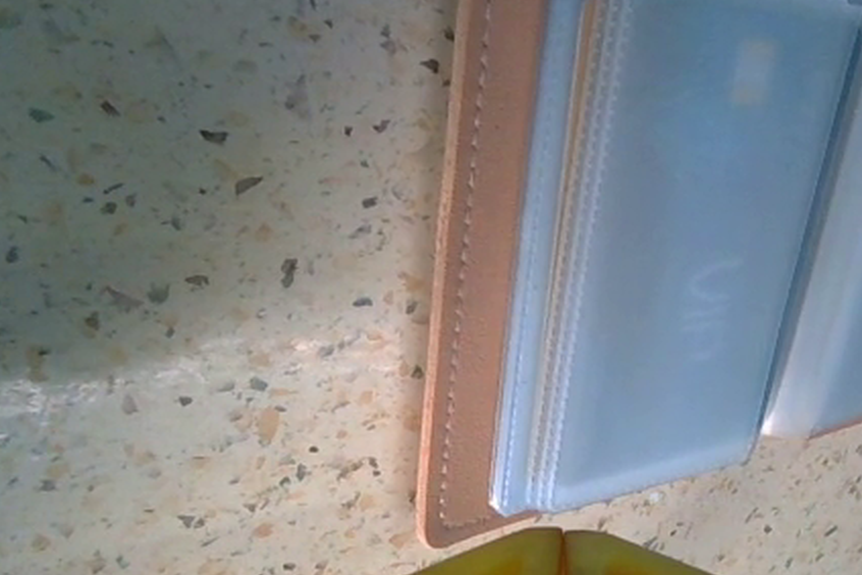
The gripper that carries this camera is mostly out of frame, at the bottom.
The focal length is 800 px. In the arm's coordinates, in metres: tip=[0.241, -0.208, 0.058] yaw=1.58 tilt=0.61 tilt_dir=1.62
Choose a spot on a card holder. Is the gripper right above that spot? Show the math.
Card holder: pixel (714, 241)
Going straight down, the gripper lands at: (392, 383)
Gap right in the picture ~ 0.057 m
Gap up in the picture ~ 0.015 m
Picture right, in the arm's axes = (cos(yaw), sin(yaw)) = (cos(1.58), sin(1.58)) = (-0.009, 1.000)
Picture up, in the arm's axes = (-sin(yaw), cos(yaw)) = (-1.000, -0.009)
Move = gap right * picture right + gap up * picture up = 0.057 * (-0.009, 1.000) + 0.015 * (-1.000, -0.009) = (-0.016, 0.057) m
Target = tip + move = (0.241, -0.208) + (-0.016, 0.057) = (0.225, -0.151) m
Distance to move = sqrt((-0.016)**2 + 0.057**2) = 0.059 m
Lined up (within 0.02 m)? 0.059 >= 0.02, so no
